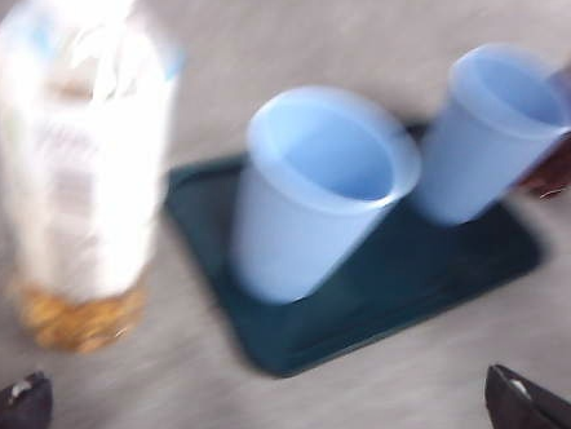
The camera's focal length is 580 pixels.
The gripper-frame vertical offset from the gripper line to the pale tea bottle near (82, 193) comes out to 0.015 m up.
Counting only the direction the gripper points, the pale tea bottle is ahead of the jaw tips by 0.097 m.
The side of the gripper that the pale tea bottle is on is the left.
